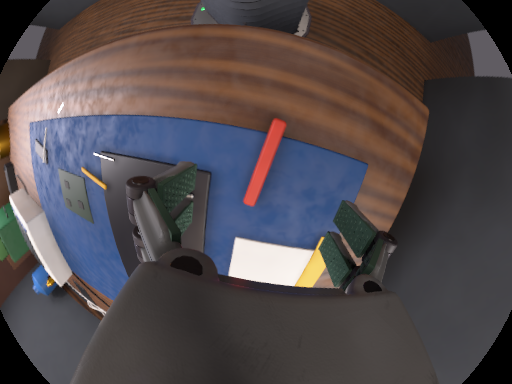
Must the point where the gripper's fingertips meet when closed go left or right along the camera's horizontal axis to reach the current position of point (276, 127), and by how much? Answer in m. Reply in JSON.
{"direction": "right", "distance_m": 0.023}

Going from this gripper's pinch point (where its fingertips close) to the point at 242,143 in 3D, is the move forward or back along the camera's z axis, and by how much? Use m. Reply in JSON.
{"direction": "forward", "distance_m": 0.130}

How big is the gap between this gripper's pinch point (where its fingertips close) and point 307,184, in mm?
174

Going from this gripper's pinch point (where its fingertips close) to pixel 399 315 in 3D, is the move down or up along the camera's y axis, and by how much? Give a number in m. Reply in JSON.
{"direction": "down", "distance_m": 0.020}

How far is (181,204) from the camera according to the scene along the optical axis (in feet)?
0.377

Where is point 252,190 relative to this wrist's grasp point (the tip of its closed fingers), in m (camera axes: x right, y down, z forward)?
(-0.013, -0.018, 0.147)

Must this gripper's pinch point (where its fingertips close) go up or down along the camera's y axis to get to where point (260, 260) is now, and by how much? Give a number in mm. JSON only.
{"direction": "down", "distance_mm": 130}

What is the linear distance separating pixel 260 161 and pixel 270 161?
0.015 metres

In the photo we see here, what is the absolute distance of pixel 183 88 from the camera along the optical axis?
0.231m

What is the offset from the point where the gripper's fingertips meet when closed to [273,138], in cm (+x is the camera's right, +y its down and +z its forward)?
(1.9, -9.5, 11.4)

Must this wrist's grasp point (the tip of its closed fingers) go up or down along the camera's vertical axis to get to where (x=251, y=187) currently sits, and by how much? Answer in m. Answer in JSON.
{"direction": "up", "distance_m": 0.023}

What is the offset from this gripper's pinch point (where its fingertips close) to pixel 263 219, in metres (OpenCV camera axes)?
(0.007, 0.035, 0.180)

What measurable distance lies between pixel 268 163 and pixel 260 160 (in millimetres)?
13

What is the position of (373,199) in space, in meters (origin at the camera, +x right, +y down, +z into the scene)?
(0.244, 0.016, 0.294)

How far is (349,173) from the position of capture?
0.882 feet

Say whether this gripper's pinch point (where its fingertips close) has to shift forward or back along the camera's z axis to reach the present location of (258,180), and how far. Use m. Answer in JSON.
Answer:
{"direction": "forward", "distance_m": 0.140}

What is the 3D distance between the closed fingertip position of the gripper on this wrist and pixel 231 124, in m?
0.183

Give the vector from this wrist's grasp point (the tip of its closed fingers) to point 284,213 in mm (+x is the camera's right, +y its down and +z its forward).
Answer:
(44, 23, 174)

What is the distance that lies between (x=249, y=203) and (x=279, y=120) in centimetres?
14.2

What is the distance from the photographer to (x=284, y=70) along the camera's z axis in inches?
8.58
